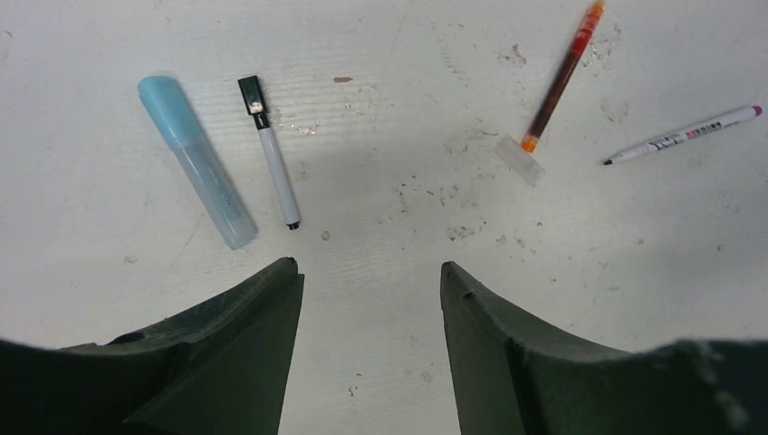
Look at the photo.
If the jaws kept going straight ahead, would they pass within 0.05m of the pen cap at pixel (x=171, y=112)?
Nope
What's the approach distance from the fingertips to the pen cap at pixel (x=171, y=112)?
Approximately 0.122m
